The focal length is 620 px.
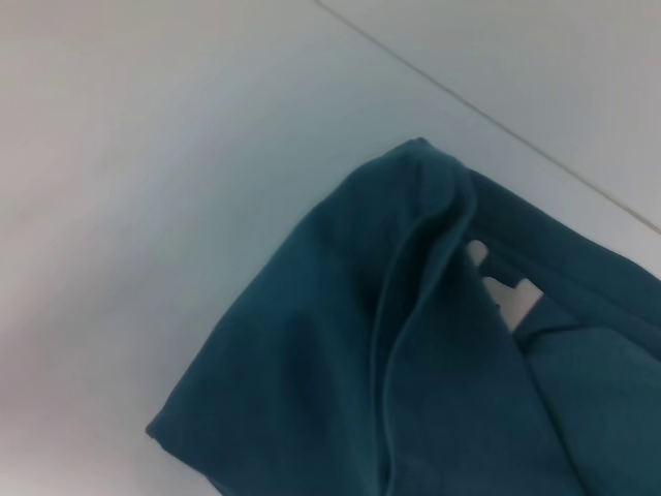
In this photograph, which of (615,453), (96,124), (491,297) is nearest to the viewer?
(615,453)

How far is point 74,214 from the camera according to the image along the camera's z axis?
40.5cm

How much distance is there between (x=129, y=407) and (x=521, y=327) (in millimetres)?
213

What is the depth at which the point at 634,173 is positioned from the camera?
392mm

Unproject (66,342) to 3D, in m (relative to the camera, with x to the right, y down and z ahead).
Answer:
(-0.152, 0.052, 0.356)

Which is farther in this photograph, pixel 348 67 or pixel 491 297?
pixel 348 67

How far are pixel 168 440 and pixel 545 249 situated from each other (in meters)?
0.229

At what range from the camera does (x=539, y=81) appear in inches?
17.28

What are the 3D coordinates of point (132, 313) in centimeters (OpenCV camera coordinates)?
(-11.8, 3.6, 36.4)

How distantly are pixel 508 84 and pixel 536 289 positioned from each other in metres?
0.164

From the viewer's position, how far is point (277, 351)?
0.983ft

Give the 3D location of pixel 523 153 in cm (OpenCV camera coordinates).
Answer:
(12.1, -6.3, 40.7)

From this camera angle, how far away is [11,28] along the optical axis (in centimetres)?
51.2

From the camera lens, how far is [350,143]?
422mm

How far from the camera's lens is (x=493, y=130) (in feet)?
1.373

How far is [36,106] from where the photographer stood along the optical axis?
18.13 inches

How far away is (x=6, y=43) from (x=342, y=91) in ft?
0.907

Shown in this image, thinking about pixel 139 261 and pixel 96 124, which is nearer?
pixel 139 261

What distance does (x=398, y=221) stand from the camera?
359mm

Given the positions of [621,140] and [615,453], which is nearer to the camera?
[615,453]

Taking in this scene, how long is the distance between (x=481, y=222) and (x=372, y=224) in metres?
0.067

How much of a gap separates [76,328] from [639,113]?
0.378 m

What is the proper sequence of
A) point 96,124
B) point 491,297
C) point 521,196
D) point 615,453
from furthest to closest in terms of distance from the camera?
1. point 96,124
2. point 521,196
3. point 491,297
4. point 615,453
